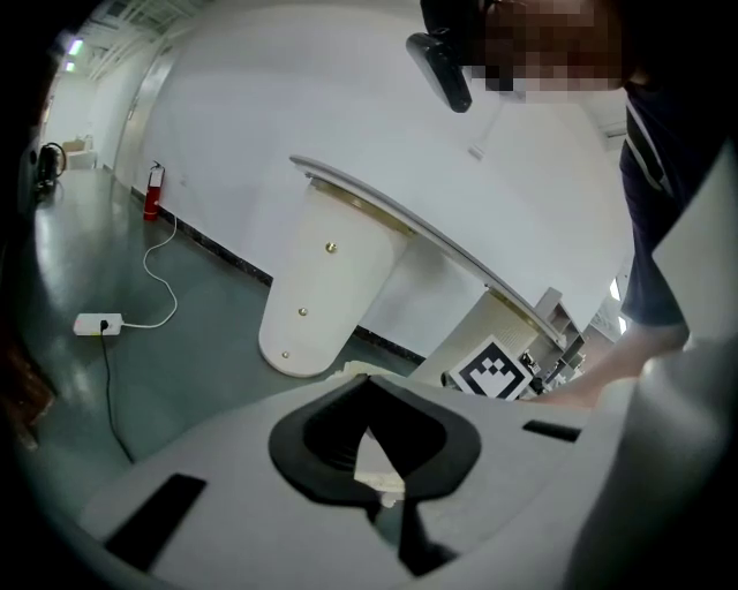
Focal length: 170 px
> how far away is pixel (x=487, y=318) from the seat at (x=329, y=289)
Answer in centimeters. Use a full sentence.
The distance separating the seat at (x=329, y=289) and pixel (x=487, y=318) is roughly 53.2 cm.
> how far away is pixel (x=491, y=226) from pixel (x=427, y=151)
Answer in centimeters. Use a full sentence.
The distance separating pixel (x=427, y=151) and pixel (x=491, y=226) is roughly 51.6 cm.
> how far away is pixel (x=213, y=364) from pixel (x=296, y=194)
Answer in centimeters. Use a full sentence.
The distance separating pixel (x=296, y=194) and pixel (x=213, y=364) is roughly 87.9 cm.
> how far away is pixel (x=318, y=290) from pixel (x=531, y=284)
Answer in centimeters. Use a full sentence.
The distance separating pixel (x=531, y=284) and pixel (x=318, y=290) is roughly 127.7 cm.
> I'd like the distance from the camera to the seat at (x=329, y=289). Answer in centimeters. Use a full sentence.
In camera coordinates, the seat at (x=329, y=289) has a depth of 47.8 cm.
> Report the depth value at pixel (x=318, y=290). Answer in centimeters. Use a full sentence.
The camera's distance to pixel (x=318, y=290) comes out to 47.6 cm.
> Say which is more distant from the camera: pixel (x=296, y=194) or pixel (x=427, y=151). Use a full sentence.
Out of pixel (x=296, y=194) and pixel (x=427, y=151), the one further from the camera is pixel (x=296, y=194).
